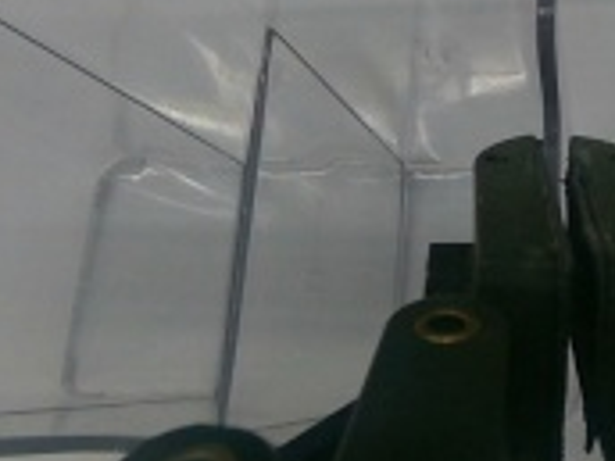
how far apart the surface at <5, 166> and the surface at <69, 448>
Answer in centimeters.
Straight line: 7.9 centimeters.

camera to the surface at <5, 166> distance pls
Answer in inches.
The depth is 9.3 inches.

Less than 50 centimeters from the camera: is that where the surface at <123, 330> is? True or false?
True.

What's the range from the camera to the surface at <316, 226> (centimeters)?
Approximately 19.9 centimeters.

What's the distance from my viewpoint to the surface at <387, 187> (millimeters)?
Depth: 194 millimeters.

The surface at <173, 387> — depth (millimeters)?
204 millimeters.

